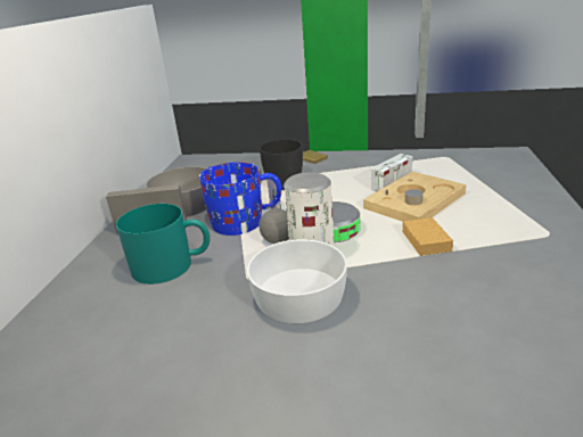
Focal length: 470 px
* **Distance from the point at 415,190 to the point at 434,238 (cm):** 14
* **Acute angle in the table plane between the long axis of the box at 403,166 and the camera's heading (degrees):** 49
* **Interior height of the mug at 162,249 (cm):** 8
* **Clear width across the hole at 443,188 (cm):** 4
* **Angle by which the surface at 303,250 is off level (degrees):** 84
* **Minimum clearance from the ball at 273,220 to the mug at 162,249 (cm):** 8
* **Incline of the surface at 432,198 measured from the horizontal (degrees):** 1
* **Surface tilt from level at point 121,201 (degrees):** 90
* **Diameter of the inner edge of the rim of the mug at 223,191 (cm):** 10
